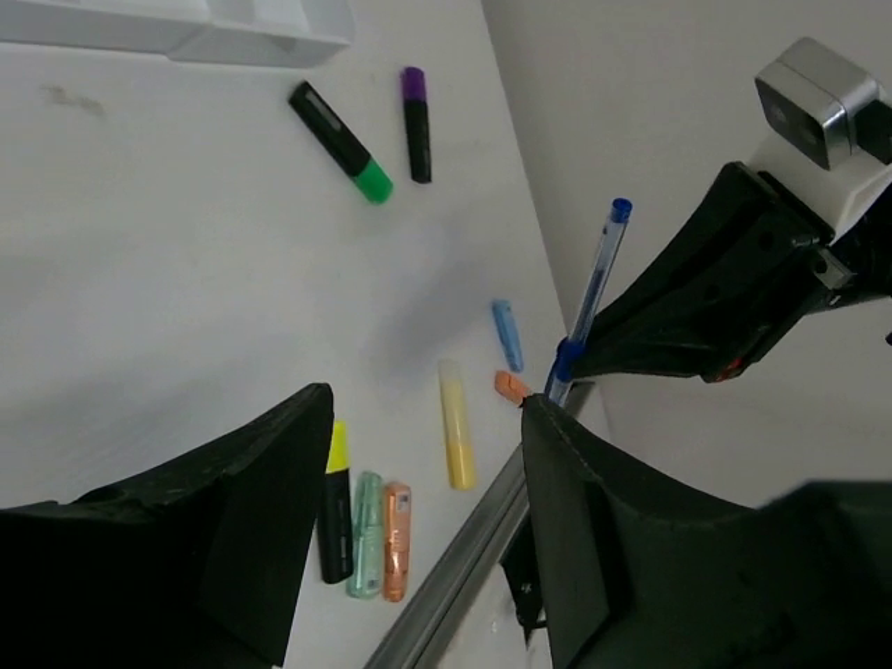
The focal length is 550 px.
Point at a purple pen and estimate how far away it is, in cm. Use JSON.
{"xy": [413, 77], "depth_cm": 50.2}
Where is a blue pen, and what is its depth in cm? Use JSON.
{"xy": [506, 326], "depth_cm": 60.6}
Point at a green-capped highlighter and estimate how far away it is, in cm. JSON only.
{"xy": [364, 586], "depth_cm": 37.3}
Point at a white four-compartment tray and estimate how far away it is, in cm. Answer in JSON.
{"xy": [273, 34], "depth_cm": 32.4}
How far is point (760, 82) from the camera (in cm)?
23.3
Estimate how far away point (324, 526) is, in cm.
35.5
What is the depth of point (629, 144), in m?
0.710
